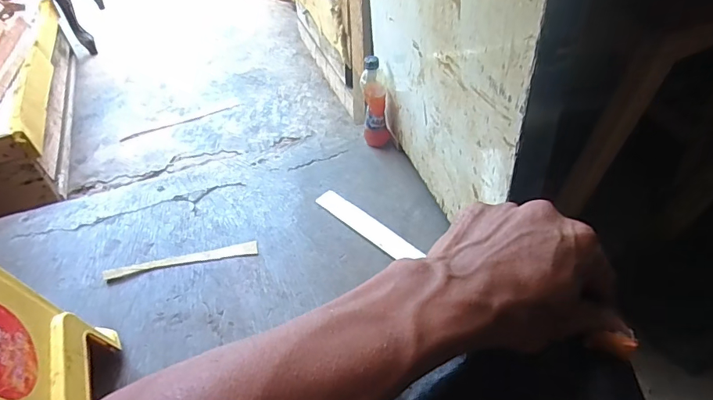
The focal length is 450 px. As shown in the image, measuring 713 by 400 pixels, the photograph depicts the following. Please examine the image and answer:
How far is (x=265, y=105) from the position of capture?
1442 millimetres

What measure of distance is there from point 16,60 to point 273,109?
2.231 ft

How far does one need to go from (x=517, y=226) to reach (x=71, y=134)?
147.1 centimetres

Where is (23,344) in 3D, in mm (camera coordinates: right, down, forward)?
(-394, 171, 531)

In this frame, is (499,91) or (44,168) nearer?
(499,91)

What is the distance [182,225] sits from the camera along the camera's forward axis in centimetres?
94.5

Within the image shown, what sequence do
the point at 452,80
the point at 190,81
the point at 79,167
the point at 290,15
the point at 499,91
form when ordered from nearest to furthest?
the point at 499,91 < the point at 452,80 < the point at 79,167 < the point at 190,81 < the point at 290,15

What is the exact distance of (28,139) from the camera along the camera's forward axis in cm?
100.2

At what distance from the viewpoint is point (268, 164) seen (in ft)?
3.475

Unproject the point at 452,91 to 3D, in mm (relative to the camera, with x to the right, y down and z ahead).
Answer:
(147, -167, 687)

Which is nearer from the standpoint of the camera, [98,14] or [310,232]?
[310,232]

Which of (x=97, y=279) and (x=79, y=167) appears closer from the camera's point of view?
(x=97, y=279)

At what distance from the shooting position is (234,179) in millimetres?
1027

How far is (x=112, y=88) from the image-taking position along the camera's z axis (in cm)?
153.7

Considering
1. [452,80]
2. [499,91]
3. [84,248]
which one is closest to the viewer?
[499,91]

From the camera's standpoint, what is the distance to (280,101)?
1.447 metres

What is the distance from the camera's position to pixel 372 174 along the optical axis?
3.344 ft

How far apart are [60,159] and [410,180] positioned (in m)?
0.961

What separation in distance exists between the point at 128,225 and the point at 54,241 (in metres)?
0.145

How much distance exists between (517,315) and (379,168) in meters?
0.819

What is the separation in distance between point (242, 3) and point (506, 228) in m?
2.068

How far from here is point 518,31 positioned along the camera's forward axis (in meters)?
0.485

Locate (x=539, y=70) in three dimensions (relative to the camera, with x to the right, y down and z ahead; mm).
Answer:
(197, -139, 482)
